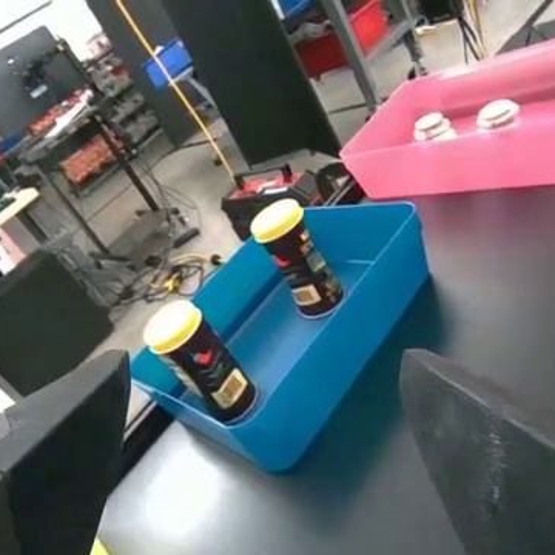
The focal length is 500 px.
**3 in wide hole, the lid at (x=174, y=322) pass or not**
yes

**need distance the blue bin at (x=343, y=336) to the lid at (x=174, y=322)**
5.2 in

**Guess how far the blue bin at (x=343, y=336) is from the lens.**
It's 15.0 in away.

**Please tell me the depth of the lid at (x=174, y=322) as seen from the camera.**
15.9 in from the camera.

